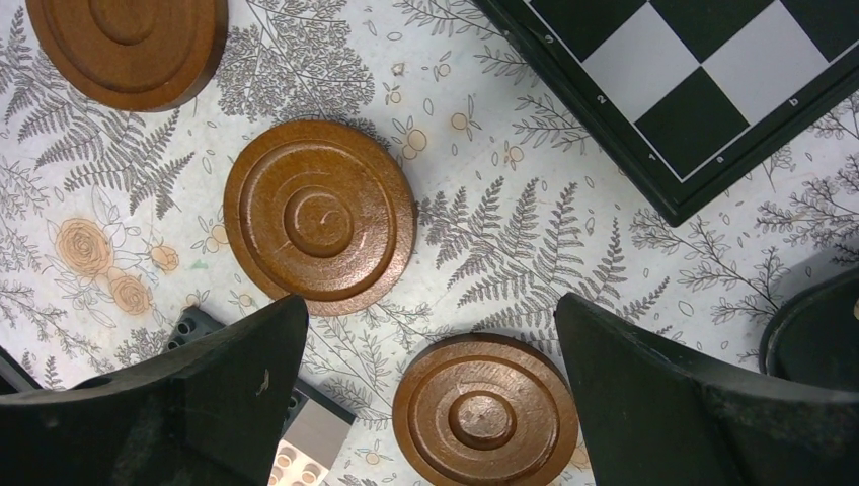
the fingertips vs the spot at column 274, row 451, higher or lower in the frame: higher
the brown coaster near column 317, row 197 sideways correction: 6.3 cm to the left
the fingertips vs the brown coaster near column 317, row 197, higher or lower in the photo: lower
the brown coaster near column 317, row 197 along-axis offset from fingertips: 9.4 cm
